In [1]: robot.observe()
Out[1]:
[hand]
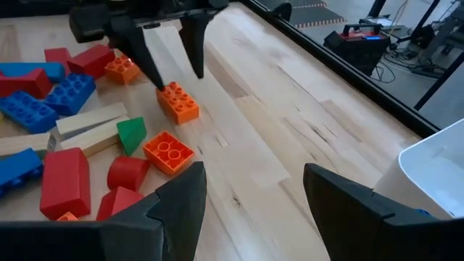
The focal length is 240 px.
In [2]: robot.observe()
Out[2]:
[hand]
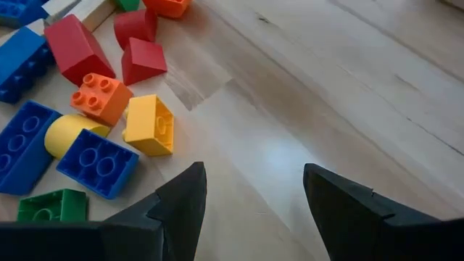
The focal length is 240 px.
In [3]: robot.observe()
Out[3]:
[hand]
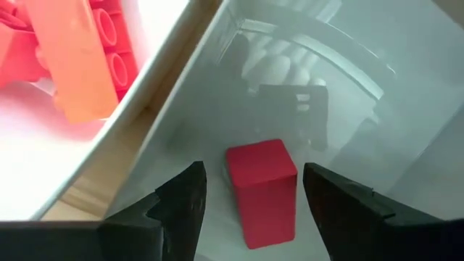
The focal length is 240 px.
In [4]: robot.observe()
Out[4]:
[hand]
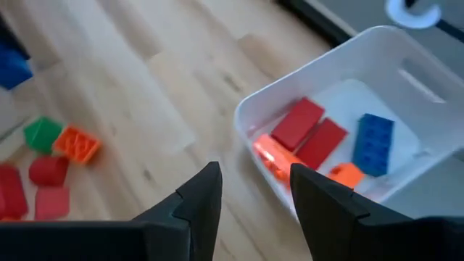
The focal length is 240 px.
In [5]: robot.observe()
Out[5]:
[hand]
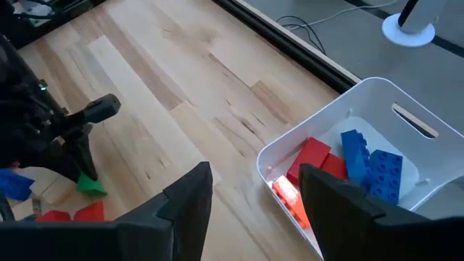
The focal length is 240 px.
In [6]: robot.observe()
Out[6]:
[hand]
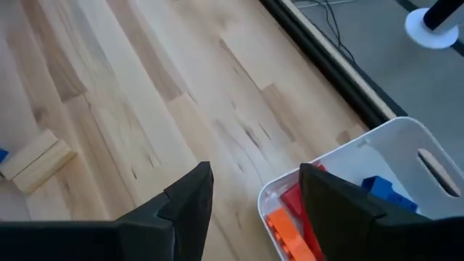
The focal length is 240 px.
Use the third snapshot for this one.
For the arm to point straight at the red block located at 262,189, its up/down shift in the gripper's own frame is 9 millimetres down.
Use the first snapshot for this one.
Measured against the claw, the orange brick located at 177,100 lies left.
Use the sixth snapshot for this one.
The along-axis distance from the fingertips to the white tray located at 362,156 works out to 184 millimetres.
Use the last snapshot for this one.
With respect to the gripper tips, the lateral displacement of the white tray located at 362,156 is 158 millimetres right.
